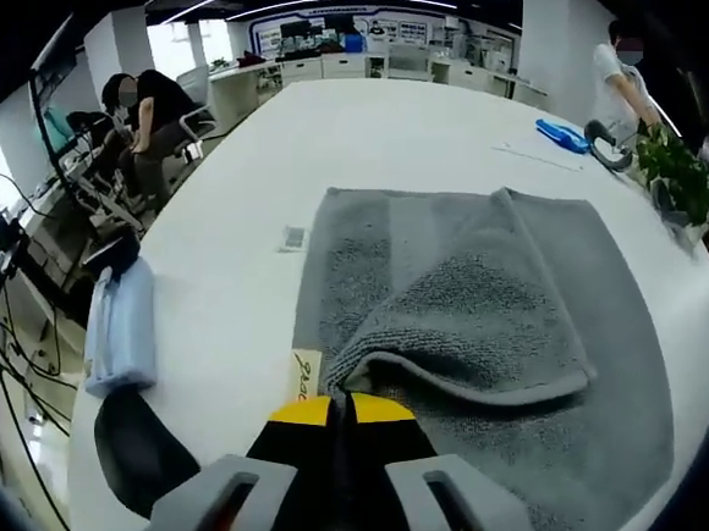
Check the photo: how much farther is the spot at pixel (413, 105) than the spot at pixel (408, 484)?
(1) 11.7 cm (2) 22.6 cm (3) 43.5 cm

(3)

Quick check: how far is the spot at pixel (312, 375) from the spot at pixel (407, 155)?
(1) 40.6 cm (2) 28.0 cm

(2)

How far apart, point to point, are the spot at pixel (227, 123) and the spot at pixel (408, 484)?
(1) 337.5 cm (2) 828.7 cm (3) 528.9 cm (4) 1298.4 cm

(1)

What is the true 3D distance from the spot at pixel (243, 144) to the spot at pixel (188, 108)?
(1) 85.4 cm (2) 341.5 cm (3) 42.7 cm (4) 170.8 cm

(4)

